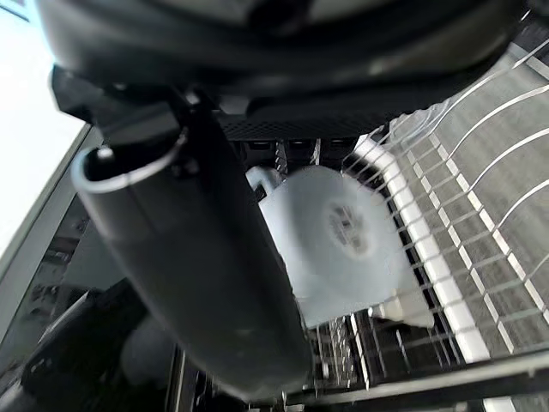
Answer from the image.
1. is the camera less than 20 centimeters away from the surface at (317,221)
Yes
2. Which one is closer up, the surface at (307,183) or the surface at (241,118)?
The surface at (241,118)
3. What's the depth to the surface at (128,172)? No need to be exact.
5 centimeters
4. Give the depth of the surface at (352,192) relative to the camera. No need to be exact.
13 centimeters
5. how far is the surface at (377,76) from the surface at (307,183) in real life
No need to be exact.
8 centimeters
6. What's the 3D distance the surface at (241,118) to the surface at (352,192)? No need to be exact.
8 centimeters
7. Now find how far the surface at (313,127) is from the surface at (128,172). No need to be exact.
5 centimeters
8. Depth to the surface at (377,76), please. No need to be exact.
5 centimeters
